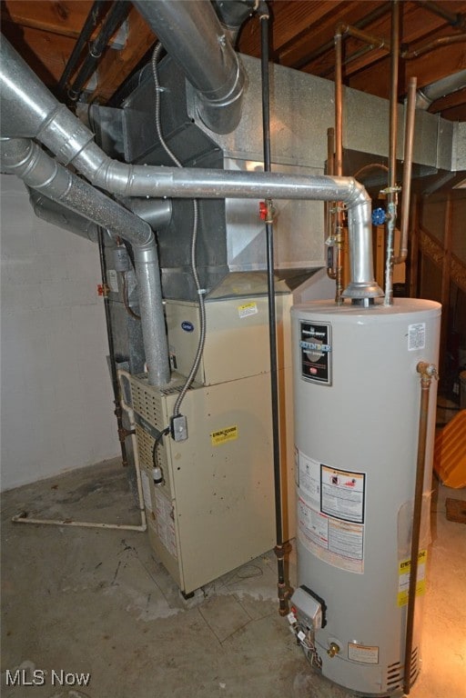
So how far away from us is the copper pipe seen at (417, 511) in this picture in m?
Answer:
Close to 1.38 m.
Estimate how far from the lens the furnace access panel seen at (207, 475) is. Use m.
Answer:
1.95 m or so.
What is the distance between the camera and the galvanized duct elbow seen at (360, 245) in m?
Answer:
Maybe 1.42 m.
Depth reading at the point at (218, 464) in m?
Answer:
It's about 1.97 m away.
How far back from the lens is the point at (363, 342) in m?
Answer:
Maybe 1.30 m.
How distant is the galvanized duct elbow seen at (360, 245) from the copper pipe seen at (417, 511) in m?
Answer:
I'd say 0.84 m.
